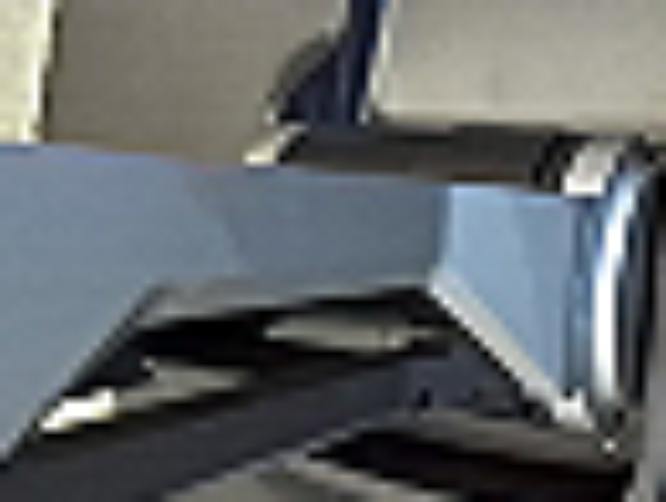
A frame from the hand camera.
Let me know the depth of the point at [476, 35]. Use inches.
19.4 inches.

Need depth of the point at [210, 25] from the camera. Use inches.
21.8 inches.

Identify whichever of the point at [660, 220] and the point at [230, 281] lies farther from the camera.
The point at [660, 220].

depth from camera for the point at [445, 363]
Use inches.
11.2 inches.

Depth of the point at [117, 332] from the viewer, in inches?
6.5 inches.

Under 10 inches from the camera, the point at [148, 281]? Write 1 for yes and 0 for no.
1

